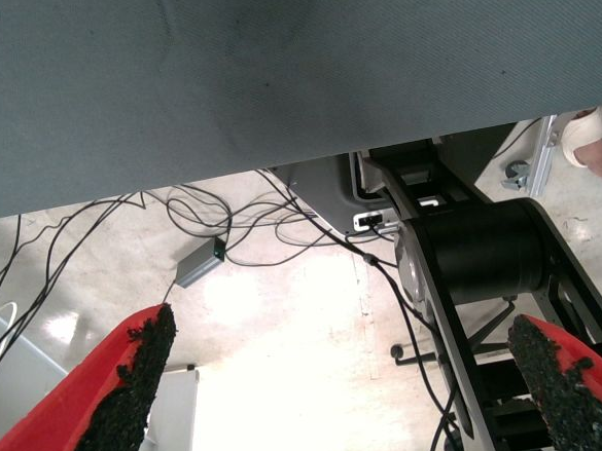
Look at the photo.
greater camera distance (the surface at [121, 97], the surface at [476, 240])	The surface at [476, 240].
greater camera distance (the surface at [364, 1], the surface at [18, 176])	The surface at [18, 176].
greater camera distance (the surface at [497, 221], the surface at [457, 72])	The surface at [497, 221].
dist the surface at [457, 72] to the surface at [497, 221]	13.8 inches.
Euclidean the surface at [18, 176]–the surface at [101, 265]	53.7 inches.
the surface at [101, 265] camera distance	55.8 inches.
